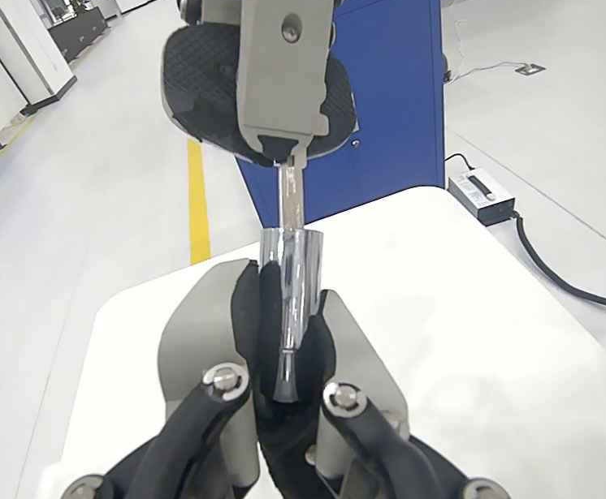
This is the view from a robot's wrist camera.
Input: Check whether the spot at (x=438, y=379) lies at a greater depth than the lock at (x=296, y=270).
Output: Yes.
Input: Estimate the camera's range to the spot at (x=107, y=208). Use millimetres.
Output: 2393
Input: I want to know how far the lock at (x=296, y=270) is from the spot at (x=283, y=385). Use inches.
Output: 1.3
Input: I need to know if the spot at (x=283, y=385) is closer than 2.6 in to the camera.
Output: No.
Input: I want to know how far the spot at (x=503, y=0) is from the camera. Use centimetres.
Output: 346.5
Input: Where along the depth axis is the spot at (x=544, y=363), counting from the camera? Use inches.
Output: 14.5
